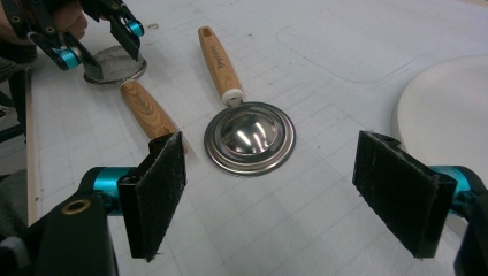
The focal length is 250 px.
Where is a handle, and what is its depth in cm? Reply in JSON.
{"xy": [225, 76], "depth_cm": 23.3}
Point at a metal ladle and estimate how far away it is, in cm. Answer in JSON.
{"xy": [250, 132], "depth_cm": 20.0}
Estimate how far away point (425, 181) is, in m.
0.07
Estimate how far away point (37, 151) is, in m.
0.22
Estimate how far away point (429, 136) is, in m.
0.17
